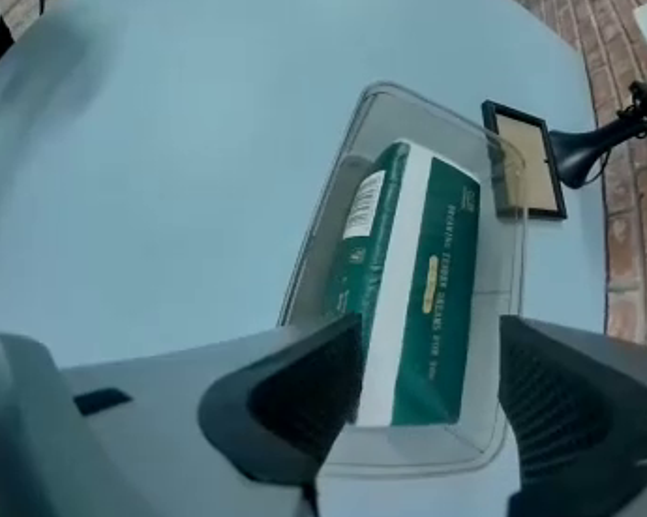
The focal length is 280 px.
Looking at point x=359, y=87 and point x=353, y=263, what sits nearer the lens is point x=353, y=263.
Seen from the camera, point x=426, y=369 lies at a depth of 6.1 inches.
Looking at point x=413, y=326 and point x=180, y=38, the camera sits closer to point x=413, y=326.
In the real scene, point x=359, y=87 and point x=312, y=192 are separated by 5.1 inches, point to point.
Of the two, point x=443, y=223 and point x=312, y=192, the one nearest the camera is point x=443, y=223.
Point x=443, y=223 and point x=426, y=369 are 3.5 inches apart.
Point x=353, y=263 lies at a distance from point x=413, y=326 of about 1.9 inches.
